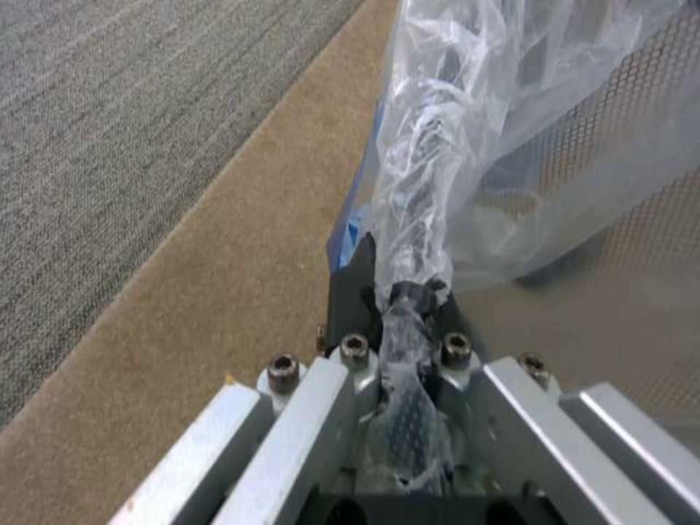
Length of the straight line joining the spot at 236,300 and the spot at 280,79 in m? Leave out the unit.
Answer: 0.316
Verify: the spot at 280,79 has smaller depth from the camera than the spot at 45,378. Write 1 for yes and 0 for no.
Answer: 0
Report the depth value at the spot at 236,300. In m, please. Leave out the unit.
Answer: 0.404
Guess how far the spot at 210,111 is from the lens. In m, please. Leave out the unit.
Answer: 0.521
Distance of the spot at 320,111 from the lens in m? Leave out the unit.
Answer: 0.571
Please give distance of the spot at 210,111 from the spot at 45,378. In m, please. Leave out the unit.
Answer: 0.326
